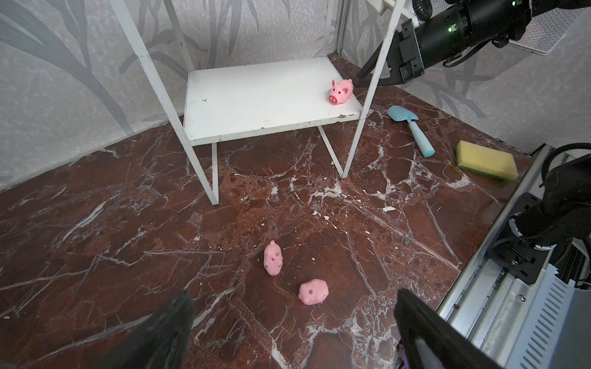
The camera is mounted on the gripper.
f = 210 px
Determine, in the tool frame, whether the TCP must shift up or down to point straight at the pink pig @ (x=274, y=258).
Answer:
down
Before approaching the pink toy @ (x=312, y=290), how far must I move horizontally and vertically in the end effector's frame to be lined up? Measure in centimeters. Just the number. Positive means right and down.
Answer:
[3.1, 19.1]
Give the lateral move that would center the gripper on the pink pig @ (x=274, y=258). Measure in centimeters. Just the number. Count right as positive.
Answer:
-3.0
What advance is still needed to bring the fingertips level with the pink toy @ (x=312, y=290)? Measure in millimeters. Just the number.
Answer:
153
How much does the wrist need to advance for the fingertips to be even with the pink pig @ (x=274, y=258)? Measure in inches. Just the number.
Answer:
7.5
